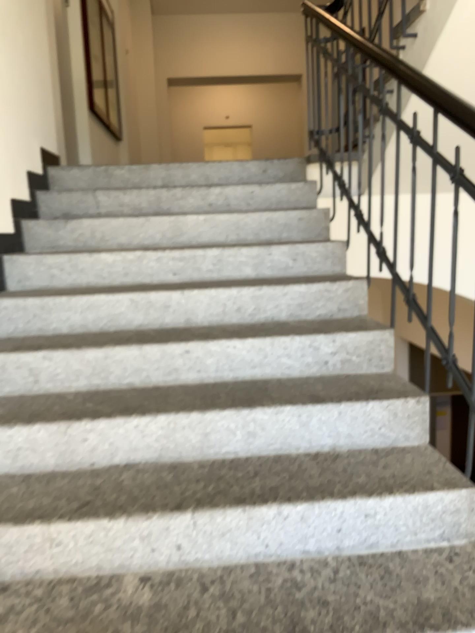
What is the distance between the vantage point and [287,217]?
7.77ft

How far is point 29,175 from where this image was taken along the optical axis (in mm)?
2033

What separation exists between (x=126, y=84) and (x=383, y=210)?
5.37 ft

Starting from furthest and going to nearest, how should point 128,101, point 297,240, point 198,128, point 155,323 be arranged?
1. point 128,101
2. point 198,128
3. point 297,240
4. point 155,323

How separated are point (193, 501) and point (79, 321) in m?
0.59

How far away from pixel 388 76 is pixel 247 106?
859mm

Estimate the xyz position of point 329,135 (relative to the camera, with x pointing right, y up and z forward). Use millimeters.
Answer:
(474, 890, 2727)

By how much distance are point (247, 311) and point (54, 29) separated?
7.96 feet

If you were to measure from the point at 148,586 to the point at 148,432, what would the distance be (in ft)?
1.41

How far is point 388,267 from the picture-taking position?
1.51 m

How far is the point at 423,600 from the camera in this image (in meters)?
1.21

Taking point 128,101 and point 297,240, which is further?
point 128,101

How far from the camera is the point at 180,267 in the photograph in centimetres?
189

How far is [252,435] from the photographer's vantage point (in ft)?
5.33

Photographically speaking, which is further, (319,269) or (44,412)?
(319,269)

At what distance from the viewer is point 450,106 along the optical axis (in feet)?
5.50

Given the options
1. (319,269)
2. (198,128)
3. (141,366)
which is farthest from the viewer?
(198,128)

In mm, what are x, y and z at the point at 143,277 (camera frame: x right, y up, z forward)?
(-345, 121, 1975)

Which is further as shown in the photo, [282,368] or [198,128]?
[198,128]

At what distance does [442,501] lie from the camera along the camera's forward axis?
1.43 metres

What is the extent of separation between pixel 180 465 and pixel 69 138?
7.17 feet

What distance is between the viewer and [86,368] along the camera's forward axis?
6.20 feet

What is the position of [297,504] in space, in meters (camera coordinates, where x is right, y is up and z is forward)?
(0.16, -0.51, 1.40)
